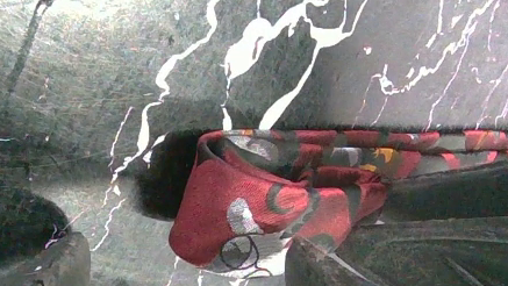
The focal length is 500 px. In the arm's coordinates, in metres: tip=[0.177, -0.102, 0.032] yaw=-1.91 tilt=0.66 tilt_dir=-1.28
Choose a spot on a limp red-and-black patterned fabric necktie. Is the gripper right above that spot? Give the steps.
Limp red-and-black patterned fabric necktie: at (283, 184)
Where the gripper would land: (185, 245)
Gap right in the image ≈ 0.027 m
Gap up in the image ≈ 0.018 m
Image right, in the arm's axes = (cos(yaw), sin(yaw)) = (cos(-1.91), sin(-1.91)) = (-0.333, -0.943)
Image up, in the arm's axes = (-sin(yaw), cos(yaw)) = (0.943, -0.333)
Move = gap right · image right + gap up · image up = 0.027 · (-0.333, -0.943) + 0.018 · (0.943, -0.333) = (0.008, -0.031) m
Target = tip + move = (0.177, -0.102) + (0.008, -0.031) = (0.185, -0.133) m
Distance to move = √(0.008² + (-0.031)²) = 0.032 m
Lined up (within 0.02 m)? 0.032 ≥ 0.02, so no
